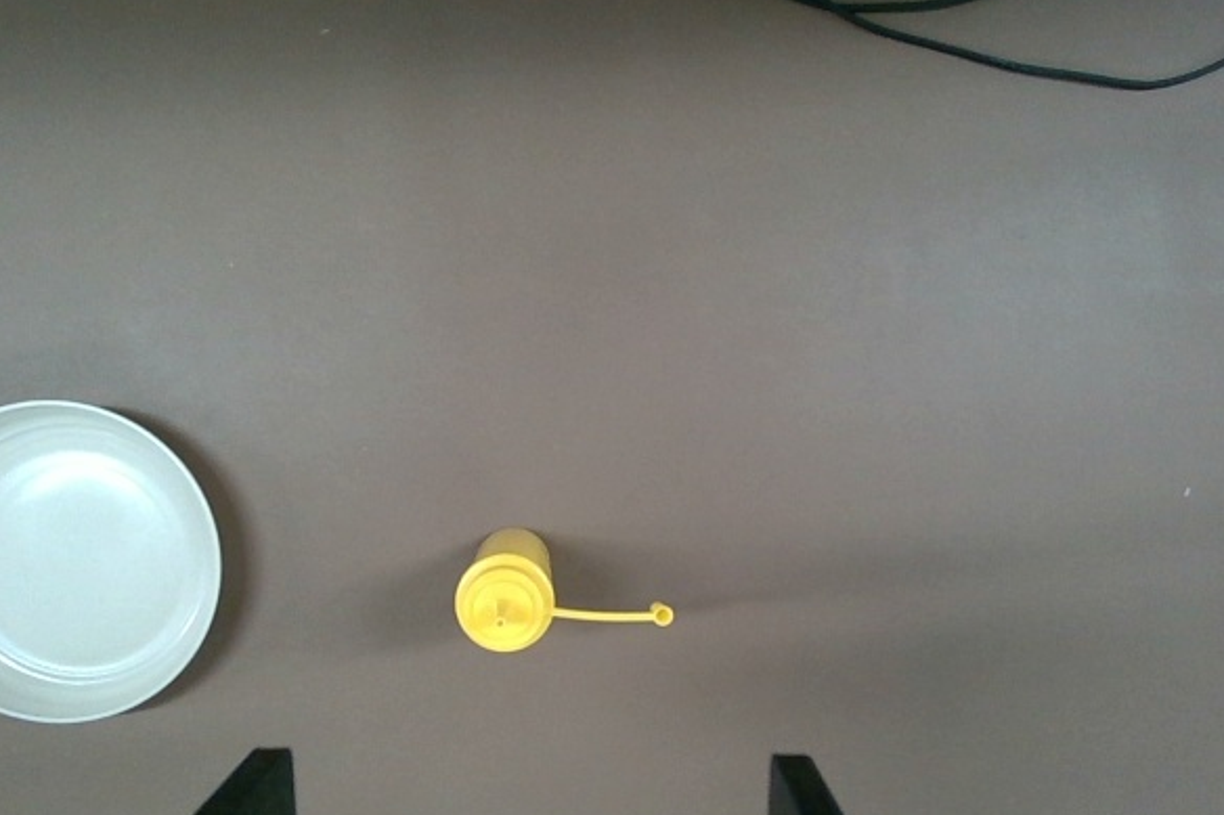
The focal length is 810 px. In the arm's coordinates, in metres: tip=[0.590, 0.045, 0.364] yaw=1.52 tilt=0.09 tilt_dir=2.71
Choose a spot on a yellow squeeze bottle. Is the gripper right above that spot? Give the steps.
Yellow squeeze bottle: at (508, 591)
Where the gripper would land: (548, 591)
Offset right in the image ≈ -0.019 m
Offset up in the image ≈ 0.000 m
Image right, in the arm's axes = (cos(yaw), sin(yaw)) = (cos(1.52), sin(1.52)) = (0.051, 0.999)
Image up, in the arm's axes = (-sin(yaw), cos(yaw)) = (-0.999, 0.051)
Move = offset right × image right + offset up × image up = -0.019 × (0.051, 0.999) + 0.000 × (-0.999, 0.051) = (-0.001, -0.019) m
Goal = tip + move = (0.590, 0.045) + (-0.001, -0.019) = (0.589, 0.026) m
Distance to move = √((-0.001)² + (-0.019)²) = 0.019 m
Lined up (within 0.02 m)? 0.019 < 0.02, so yes
